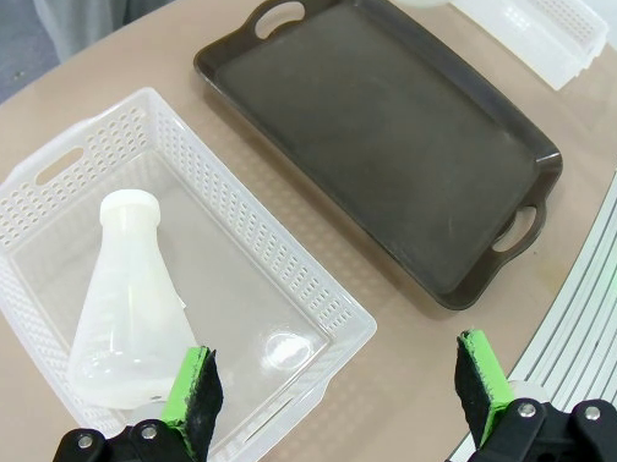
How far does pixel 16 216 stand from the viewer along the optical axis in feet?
1.10

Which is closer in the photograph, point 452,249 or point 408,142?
point 452,249

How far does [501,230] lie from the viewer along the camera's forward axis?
46.3 centimetres

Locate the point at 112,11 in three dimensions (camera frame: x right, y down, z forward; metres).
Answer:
(-0.416, -0.460, 0.790)

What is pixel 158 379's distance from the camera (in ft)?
0.89

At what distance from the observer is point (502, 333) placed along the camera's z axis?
1.385 feet

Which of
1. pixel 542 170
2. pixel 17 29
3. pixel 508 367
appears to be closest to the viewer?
pixel 508 367

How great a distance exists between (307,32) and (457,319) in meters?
0.39

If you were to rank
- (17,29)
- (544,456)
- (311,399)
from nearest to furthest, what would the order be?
(544,456) < (311,399) < (17,29)

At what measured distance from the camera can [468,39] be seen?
0.59 meters

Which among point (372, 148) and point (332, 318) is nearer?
point (332, 318)

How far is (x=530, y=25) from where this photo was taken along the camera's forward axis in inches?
21.25

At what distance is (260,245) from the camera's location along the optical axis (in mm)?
375

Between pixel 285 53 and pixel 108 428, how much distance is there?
0.44m

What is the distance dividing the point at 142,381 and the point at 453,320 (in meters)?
0.29

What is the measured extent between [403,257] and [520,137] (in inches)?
9.72

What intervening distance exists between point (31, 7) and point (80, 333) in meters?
2.05

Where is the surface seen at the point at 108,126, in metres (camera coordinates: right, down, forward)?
(-0.177, -0.092, 0.358)

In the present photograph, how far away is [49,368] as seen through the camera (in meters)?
0.26

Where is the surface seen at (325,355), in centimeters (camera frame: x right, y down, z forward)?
(1.4, 10.6, 36.9)

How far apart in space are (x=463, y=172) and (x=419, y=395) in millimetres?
252

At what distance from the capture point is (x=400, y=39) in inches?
21.59
